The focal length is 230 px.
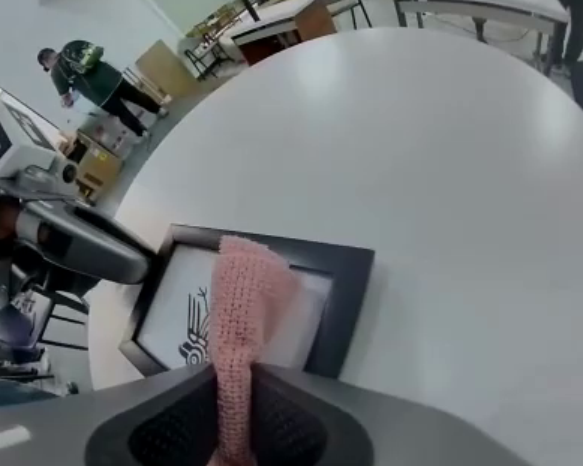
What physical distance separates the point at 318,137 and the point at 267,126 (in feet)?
0.19

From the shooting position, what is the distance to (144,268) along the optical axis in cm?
15.6

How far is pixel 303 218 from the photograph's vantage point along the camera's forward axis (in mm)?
144

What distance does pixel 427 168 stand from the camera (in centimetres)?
12.9

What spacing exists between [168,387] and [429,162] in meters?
0.17

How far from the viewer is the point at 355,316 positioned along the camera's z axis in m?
0.10

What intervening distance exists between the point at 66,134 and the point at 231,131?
3735mm

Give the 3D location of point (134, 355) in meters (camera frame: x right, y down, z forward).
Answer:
(-0.117, 0.095, 0.130)

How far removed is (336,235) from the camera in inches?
5.14

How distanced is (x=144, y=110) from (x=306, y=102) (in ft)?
10.37

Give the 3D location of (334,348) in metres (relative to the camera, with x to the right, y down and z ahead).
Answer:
(0.021, 0.050, 0.095)

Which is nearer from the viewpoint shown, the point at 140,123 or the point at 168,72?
the point at 140,123

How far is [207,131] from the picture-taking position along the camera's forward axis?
9.72 inches

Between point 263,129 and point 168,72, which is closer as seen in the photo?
point 263,129

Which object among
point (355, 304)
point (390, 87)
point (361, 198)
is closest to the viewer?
point (355, 304)

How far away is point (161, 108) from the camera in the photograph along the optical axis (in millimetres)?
2421

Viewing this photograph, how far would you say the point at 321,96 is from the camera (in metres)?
0.19

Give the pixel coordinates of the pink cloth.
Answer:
[239, 310]
